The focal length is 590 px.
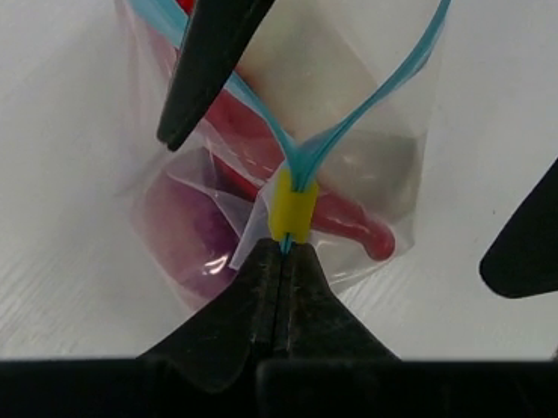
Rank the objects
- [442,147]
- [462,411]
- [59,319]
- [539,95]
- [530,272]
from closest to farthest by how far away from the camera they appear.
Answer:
[462,411], [530,272], [59,319], [442,147], [539,95]

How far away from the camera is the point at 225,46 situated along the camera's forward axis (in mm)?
88

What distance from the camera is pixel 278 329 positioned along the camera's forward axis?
0.090 meters

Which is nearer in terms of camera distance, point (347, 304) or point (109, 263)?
point (109, 263)

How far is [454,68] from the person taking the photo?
349 millimetres

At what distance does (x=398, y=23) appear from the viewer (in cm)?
34.3

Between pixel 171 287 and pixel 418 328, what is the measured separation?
5.26 inches

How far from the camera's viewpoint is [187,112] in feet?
0.344

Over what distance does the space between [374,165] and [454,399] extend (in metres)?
0.297

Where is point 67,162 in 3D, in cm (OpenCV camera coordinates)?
(-10.1, -2.3, 28.7)

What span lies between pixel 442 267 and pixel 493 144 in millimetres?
84

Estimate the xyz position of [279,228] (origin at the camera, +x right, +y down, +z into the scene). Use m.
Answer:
(0.000, 0.004, 0.134)

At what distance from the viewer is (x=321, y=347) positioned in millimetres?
81

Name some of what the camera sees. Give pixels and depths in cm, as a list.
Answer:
- zipper [435, 27]: 34.6 cm
- filled zip-top bag [373, 156]: 32.5 cm

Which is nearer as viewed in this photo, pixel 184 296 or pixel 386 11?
pixel 184 296

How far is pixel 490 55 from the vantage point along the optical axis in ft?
1.170

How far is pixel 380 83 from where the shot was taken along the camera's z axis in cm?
33.3

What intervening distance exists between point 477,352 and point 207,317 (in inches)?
10.55
